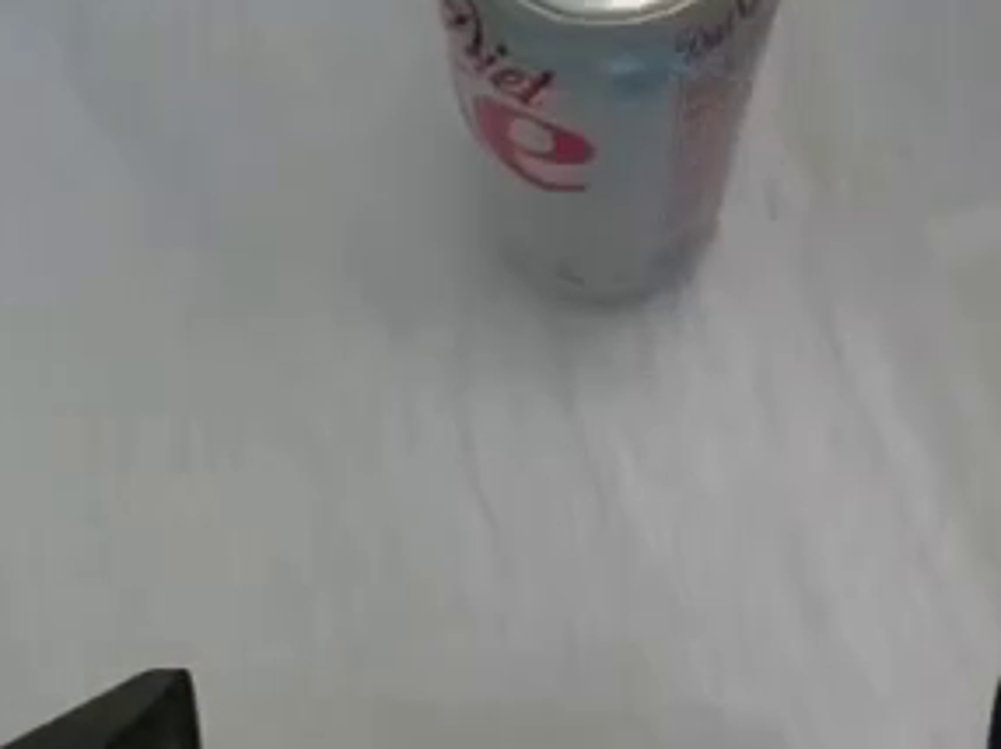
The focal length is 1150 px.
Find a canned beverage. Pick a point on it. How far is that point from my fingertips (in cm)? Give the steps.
Where the fingertips would meet: at (608, 739), depth ≈ 10.9 cm
Canned beverage: at (607, 5), depth ≈ 19.5 cm
Forward = object depth − fingertip depth = 19.5 − 10.9 = 8.6 cm
Right of the fingertips ≈ 0.8 cm
Down from the fingertips ≈ -11.1 cm
Straight-line distance = √(forward² + right² + down²) = √(8.6² + 0.8² + (-11.1)²) = 14.1 cm
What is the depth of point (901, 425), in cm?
30.3
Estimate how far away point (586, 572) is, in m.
0.305
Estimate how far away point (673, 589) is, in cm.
30.3
